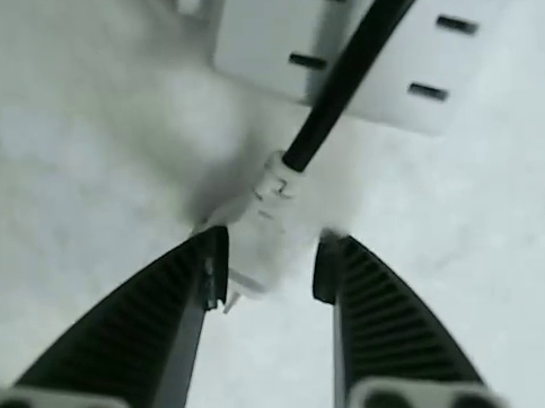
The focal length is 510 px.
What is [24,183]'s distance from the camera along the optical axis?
0.123 meters

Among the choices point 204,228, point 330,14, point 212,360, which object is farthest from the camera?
point 212,360

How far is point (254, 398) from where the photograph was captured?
162 millimetres

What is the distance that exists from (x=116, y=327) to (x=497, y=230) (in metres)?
0.089

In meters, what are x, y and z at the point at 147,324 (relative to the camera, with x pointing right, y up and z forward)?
(-0.024, -0.023, 0.097)

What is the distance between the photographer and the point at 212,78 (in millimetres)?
107

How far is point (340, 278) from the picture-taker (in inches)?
4.42

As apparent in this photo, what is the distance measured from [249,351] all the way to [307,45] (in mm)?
97

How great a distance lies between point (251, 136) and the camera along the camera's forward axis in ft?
0.373

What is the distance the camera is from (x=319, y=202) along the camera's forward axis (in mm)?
122

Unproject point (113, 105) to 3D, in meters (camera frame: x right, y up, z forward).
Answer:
(-0.035, 0.022, 0.111)

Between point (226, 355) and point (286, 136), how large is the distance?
0.240ft

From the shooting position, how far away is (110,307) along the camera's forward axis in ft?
0.329

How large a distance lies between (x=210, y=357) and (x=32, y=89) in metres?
0.089

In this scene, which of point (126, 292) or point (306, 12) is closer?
point (306, 12)

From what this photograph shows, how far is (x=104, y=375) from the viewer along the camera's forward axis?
84mm

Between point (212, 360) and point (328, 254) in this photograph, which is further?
point (212, 360)
